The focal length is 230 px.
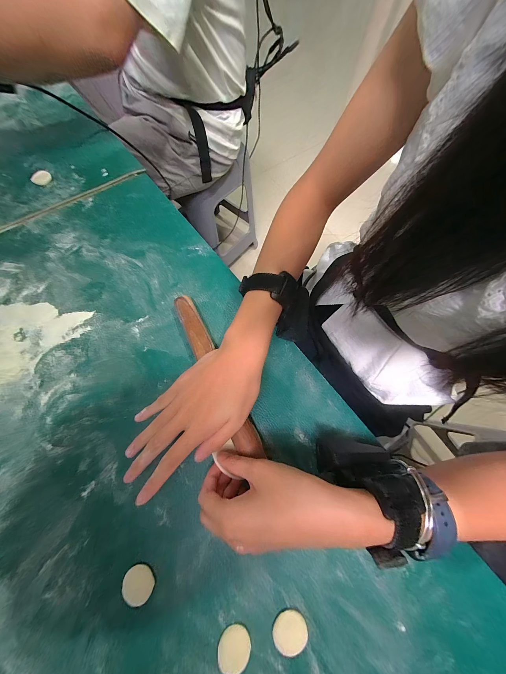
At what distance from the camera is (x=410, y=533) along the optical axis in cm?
16.5

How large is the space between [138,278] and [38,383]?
17.6cm

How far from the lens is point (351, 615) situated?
215 millimetres

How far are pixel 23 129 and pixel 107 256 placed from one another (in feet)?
1.167

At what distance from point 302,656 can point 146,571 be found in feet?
0.521

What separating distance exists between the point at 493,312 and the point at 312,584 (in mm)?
287

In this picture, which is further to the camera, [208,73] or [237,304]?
[208,73]

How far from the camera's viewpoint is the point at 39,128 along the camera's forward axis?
0.428 meters

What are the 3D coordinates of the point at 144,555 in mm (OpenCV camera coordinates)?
(-106, 213, 220)

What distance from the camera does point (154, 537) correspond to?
0.740 feet

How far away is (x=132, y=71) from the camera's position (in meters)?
0.524

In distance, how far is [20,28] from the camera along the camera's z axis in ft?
0.931

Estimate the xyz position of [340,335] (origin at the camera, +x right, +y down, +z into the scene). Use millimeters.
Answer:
(143, -3, 369)

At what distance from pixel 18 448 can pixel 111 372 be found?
0.117 metres

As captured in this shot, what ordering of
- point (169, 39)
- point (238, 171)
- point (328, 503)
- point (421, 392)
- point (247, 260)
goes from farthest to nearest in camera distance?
point (247, 260) → point (238, 171) → point (169, 39) → point (421, 392) → point (328, 503)

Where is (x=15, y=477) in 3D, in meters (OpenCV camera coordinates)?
(-0.248, 0.148, 0.237)

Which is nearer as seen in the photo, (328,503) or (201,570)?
(328,503)

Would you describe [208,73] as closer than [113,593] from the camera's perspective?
No

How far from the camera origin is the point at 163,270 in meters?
0.332

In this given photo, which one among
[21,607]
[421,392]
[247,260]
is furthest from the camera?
[247,260]

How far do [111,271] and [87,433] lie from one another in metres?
0.219

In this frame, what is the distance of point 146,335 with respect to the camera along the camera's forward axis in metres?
0.297

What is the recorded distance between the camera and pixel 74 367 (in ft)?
0.913
